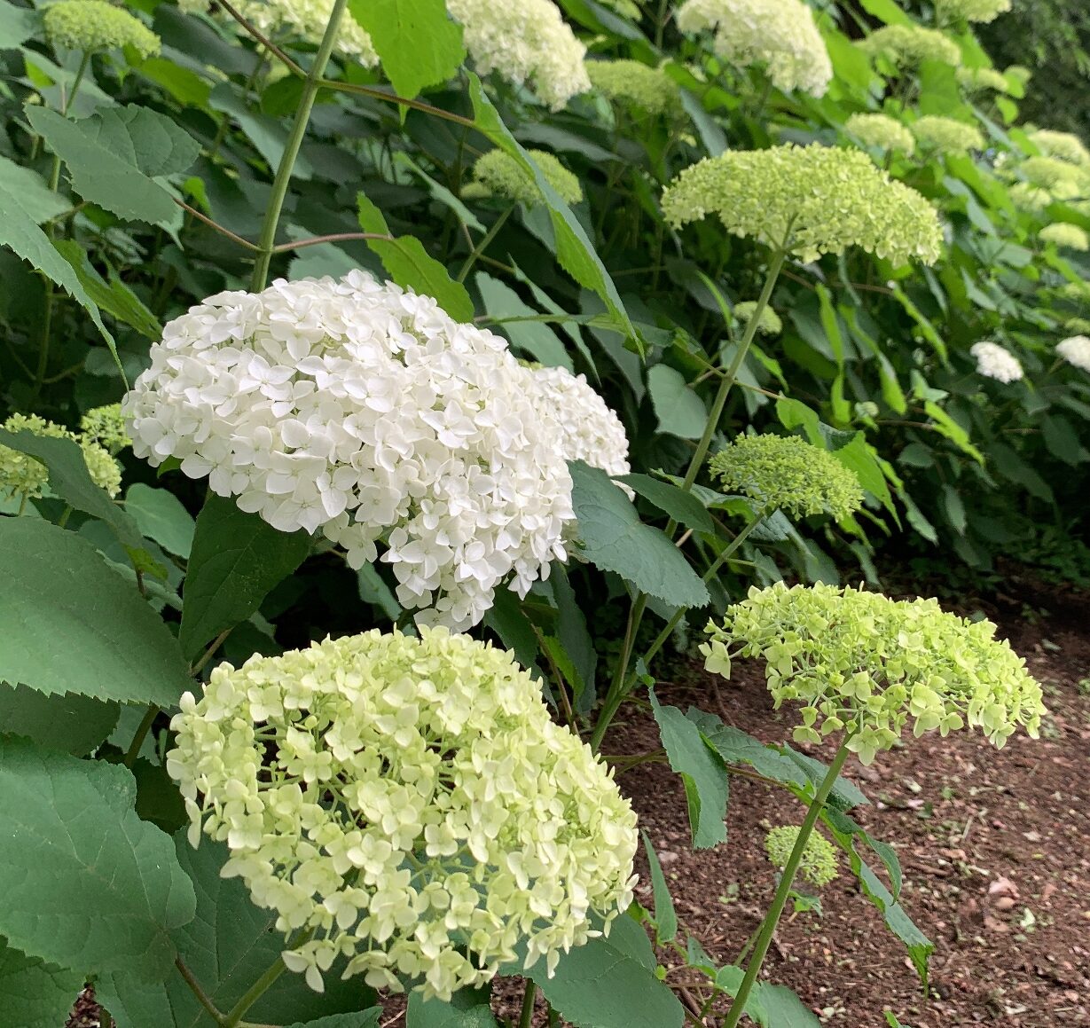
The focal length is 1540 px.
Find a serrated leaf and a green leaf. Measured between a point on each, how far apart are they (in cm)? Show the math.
Serrated leaf: pixel (231, 570), depth: about 62.5 cm
Green leaf: pixel (558, 212), depth: about 67.1 cm
Offset across the image: about 20.4 cm
Depth offset = 67.1 - 62.5 = 4.6 cm
Total distance = sqrt(offset across the image^2 + depth offset^2) = sqrt(20.4^2 + 4.6^2) = 20.9 cm
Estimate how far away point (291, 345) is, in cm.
61.4
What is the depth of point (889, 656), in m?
0.63
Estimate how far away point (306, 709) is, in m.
0.53
